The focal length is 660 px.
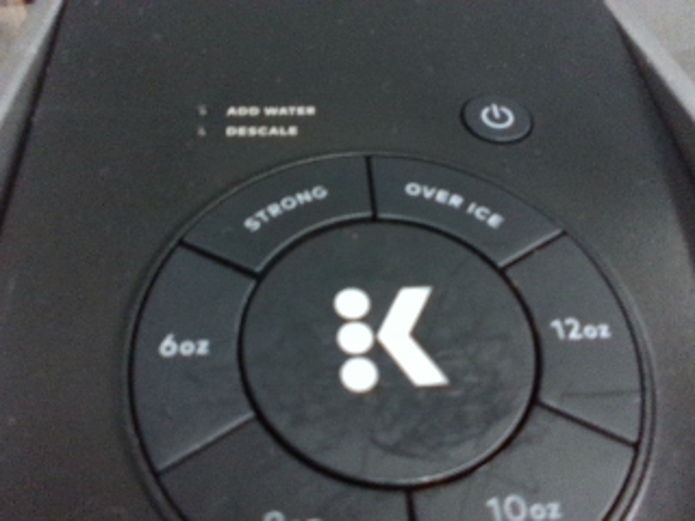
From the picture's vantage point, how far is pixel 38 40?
0.120 meters

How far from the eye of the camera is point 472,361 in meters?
0.088

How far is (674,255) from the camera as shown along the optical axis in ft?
0.334

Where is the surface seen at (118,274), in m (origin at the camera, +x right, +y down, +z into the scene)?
(-0.033, 0.002, 0.093)

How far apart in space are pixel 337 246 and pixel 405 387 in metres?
0.023

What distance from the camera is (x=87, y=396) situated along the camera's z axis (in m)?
0.083

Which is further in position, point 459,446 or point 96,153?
point 96,153

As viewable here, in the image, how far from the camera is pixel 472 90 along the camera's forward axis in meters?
0.120

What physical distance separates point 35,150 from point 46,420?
4.6cm

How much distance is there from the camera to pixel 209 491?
77 mm

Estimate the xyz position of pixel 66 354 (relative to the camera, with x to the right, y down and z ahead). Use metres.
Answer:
(-0.037, 0.012, 0.086)

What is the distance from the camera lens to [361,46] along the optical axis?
124 mm

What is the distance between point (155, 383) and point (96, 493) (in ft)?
0.046

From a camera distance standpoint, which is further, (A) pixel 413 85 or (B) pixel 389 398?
(A) pixel 413 85

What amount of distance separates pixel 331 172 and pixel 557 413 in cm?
4.9

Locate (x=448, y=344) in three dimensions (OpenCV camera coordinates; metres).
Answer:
(0.012, 0.011, 0.089)

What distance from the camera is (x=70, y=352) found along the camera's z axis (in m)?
0.086

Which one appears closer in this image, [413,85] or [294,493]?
[294,493]

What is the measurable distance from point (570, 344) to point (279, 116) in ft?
0.196

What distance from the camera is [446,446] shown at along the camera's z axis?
82mm

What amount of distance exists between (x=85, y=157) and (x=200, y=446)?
0.052 metres
